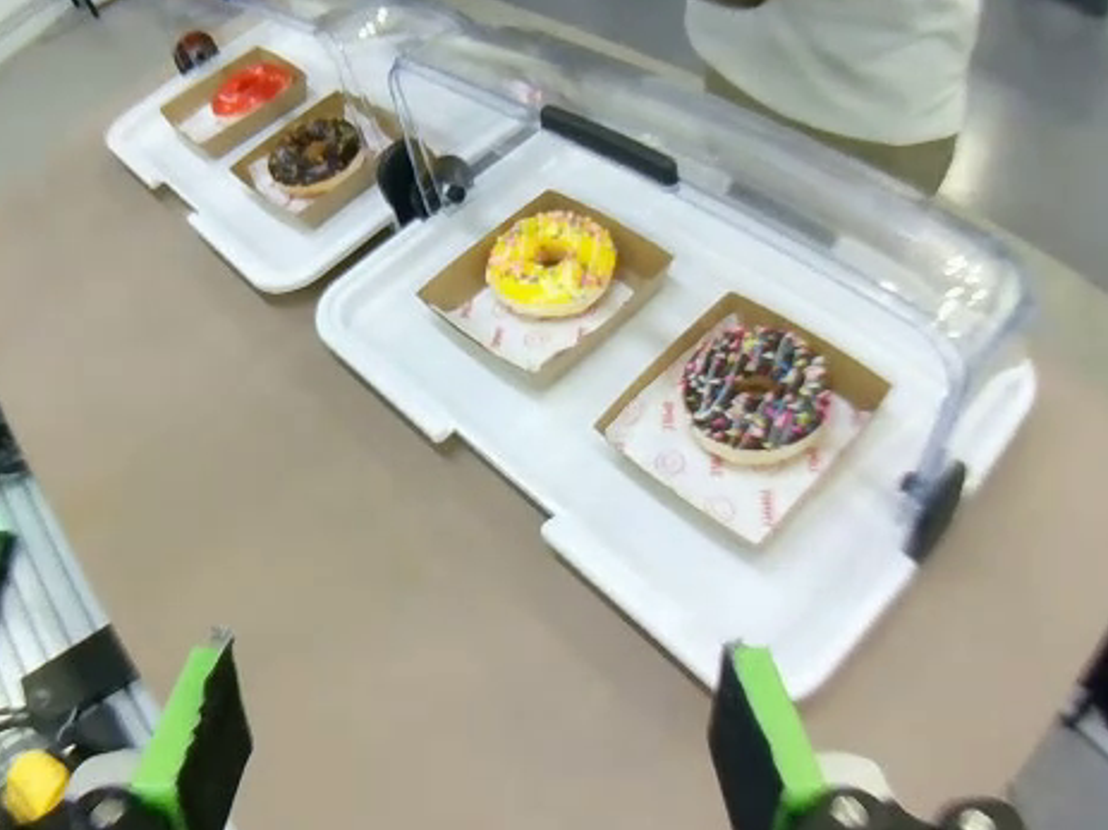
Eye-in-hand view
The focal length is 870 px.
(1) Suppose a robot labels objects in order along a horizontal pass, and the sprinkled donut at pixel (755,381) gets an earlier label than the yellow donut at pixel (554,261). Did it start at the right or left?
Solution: right
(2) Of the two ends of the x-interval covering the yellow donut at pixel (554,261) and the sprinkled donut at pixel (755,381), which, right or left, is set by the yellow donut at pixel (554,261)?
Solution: left
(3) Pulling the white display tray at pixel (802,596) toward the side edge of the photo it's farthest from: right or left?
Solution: left
